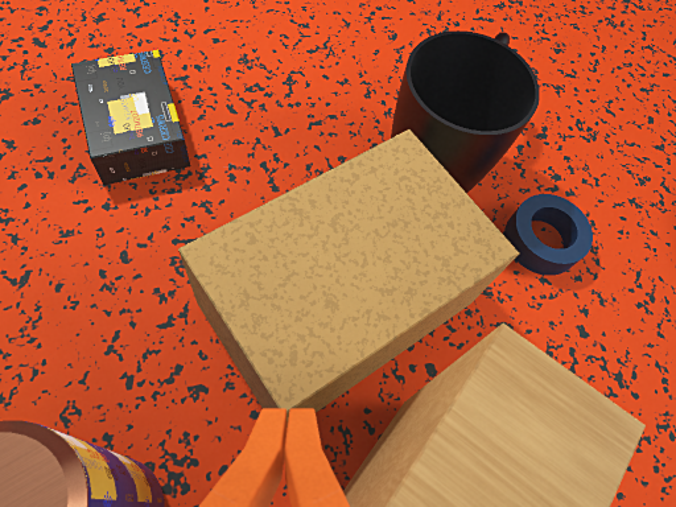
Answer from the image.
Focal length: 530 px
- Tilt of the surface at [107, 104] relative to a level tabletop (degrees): 0°
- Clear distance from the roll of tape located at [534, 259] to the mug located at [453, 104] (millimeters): 31 millimetres
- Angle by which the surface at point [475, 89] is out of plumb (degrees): 4°
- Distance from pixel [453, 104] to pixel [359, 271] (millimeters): 180 millimetres
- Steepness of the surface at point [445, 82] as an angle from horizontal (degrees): 85°
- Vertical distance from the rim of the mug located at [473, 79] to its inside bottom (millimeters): 83 millimetres
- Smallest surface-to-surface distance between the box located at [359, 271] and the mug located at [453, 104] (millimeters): 9 millimetres
